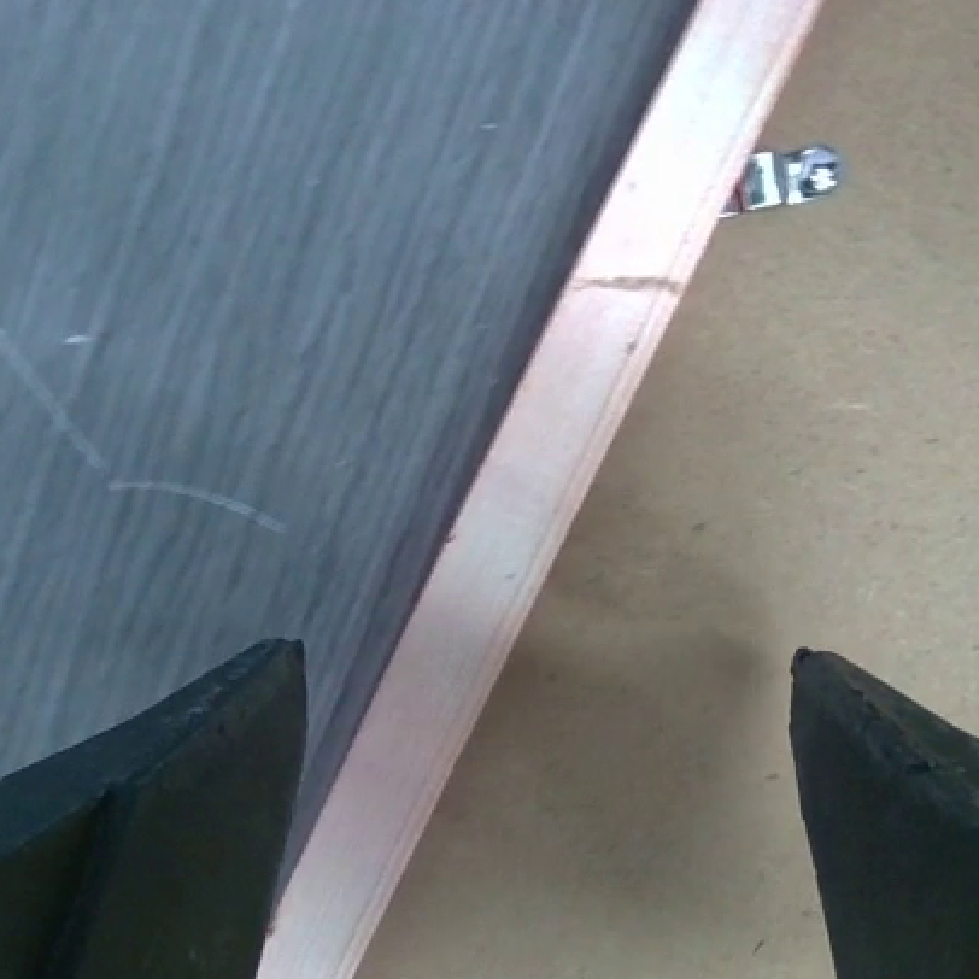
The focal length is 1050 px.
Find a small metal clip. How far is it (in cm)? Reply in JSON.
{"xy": [784, 179], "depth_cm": 15.2}
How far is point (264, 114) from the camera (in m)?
0.160
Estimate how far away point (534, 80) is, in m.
0.159
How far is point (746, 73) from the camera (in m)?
0.141
